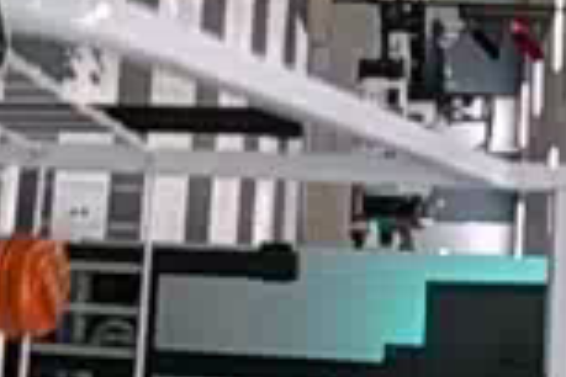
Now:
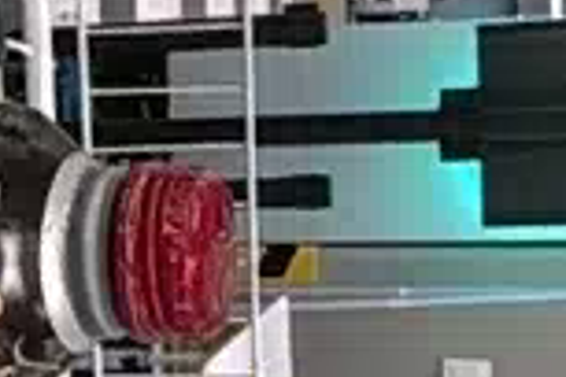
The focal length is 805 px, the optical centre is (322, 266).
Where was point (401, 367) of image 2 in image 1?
out of view
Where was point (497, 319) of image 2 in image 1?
out of view
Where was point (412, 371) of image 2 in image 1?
out of view
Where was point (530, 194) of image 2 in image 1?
out of view
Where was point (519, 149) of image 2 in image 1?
out of view
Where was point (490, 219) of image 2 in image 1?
out of view
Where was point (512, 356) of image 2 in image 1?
out of view
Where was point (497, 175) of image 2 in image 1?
out of view
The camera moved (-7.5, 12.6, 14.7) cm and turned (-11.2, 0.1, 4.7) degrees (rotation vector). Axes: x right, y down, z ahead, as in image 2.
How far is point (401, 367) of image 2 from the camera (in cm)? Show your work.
Same point in image 1: out of view, so can't triangulate
Estimated depth ≈ 207.9 cm
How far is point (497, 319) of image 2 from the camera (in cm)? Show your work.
Same point in image 1: out of view, so can't triangulate
Estimated depth ≈ 201.3 cm
